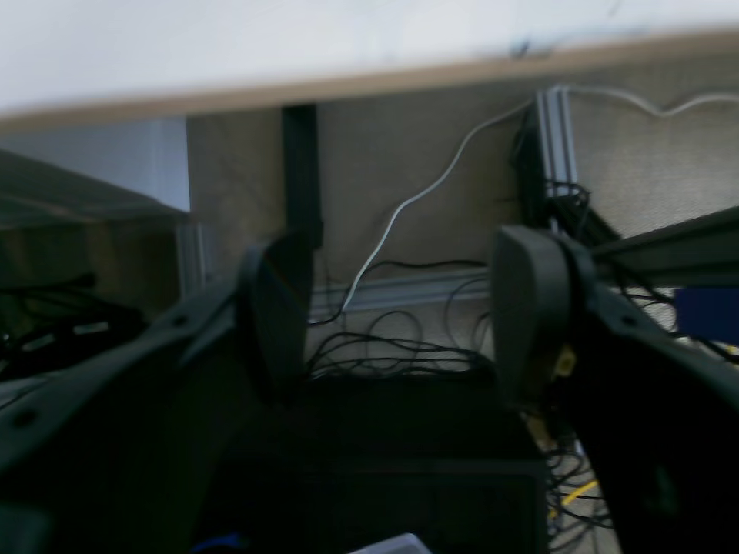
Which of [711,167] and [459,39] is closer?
[459,39]

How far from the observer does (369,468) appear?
1.479 ft

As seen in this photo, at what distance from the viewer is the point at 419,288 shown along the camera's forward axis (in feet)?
3.012

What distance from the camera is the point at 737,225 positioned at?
0.910 feet

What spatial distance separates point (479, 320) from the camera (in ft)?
2.936

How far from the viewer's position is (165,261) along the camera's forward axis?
3.405ft

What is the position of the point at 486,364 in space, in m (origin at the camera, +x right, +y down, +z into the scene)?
(0.256, 0.190, 0.885)

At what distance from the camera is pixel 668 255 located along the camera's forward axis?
378 millimetres

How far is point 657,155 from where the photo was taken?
0.831 meters

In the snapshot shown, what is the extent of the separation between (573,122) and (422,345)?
0.588m

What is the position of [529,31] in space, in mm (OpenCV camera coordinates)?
(66, -101, 167)

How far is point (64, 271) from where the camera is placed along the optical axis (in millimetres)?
1107

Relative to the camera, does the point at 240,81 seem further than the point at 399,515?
No

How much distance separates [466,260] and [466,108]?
1.101 ft

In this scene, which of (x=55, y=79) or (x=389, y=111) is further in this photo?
(x=389, y=111)

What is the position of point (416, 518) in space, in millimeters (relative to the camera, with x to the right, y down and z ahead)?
(51, 256, 436)

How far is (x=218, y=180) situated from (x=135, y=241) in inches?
9.97

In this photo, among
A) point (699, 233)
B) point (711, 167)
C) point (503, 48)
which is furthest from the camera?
point (711, 167)

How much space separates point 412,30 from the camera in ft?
0.587

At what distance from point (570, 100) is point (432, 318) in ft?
1.852

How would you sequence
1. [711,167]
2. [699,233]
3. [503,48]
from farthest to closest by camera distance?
[711,167], [699,233], [503,48]

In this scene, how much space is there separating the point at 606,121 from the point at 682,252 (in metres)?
0.631

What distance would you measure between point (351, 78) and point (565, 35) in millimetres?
91
